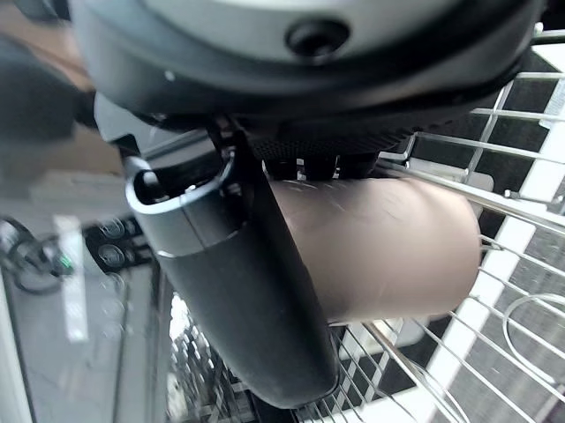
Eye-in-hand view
Tell me the distance from the viewpoint to the point at (372, 254). No need to be exact.
Approximately 11 cm.
Say whether the point at (417, 233) sits closer to the lens than the point at (359, 152) does.
No.
Compare the depth of the point at (327, 377) and the point at (334, 62); which is closer to the camera?
The point at (334, 62).
In three-dimensional space, how far apart are the point at (327, 377) and the point at (131, 90)? No need to be exact.
Approximately 10 cm.
How far does the camera sit from the point at (131, 90)? No need to be exact.
Approximately 5 cm.
Under 10 cm from the camera, the point at (208, 241)?
Yes.
